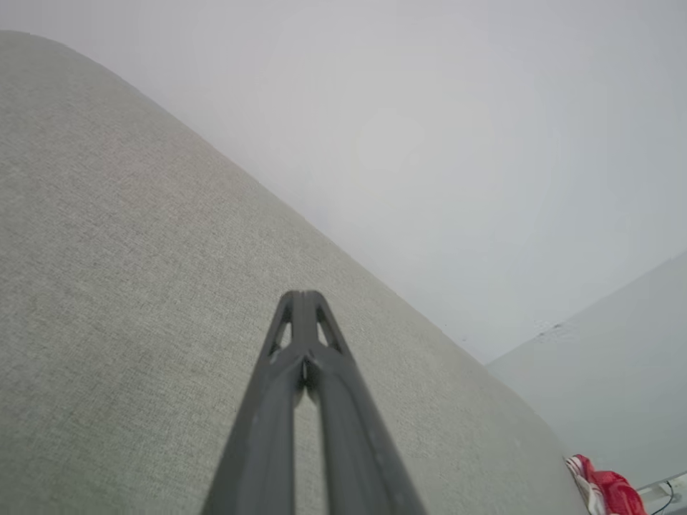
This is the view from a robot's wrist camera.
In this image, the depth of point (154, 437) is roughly 160 millimetres.
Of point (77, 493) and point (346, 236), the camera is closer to point (77, 493).
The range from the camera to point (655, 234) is 639 millimetres.
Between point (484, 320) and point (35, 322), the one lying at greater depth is point (484, 320).
